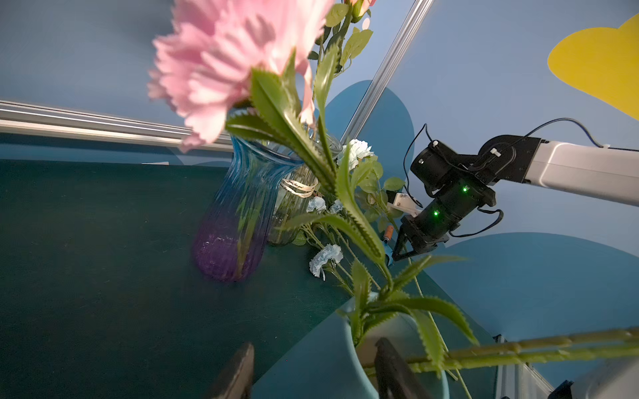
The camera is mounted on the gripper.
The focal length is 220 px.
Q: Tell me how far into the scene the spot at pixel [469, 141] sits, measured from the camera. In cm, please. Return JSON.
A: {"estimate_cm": 58.1}
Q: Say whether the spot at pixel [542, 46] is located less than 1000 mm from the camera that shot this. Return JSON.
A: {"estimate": true}
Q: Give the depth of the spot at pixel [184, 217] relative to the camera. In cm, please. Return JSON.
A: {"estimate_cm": 38.0}
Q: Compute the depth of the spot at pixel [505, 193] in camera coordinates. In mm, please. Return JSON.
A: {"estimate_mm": 559}
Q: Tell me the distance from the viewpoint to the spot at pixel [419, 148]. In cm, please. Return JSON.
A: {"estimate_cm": 65.8}
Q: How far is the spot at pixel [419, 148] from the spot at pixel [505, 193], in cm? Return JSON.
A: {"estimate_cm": 23.6}
